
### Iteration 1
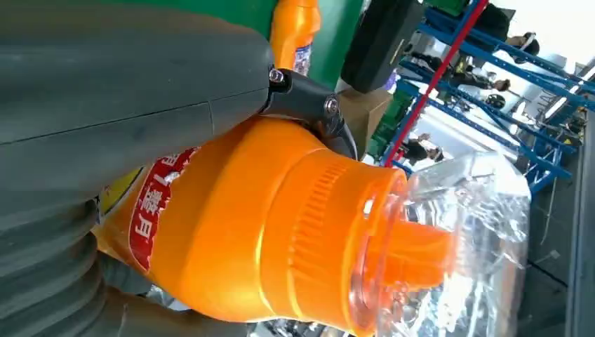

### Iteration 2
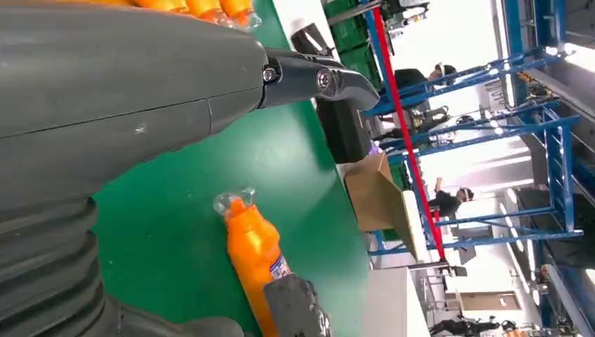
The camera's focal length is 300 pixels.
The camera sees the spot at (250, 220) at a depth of 0.424 m.
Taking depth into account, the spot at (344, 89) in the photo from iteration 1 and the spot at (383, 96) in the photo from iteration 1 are 0.129 m apart.
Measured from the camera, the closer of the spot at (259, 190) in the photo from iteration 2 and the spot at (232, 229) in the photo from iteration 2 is the spot at (232, 229) in the photo from iteration 2.
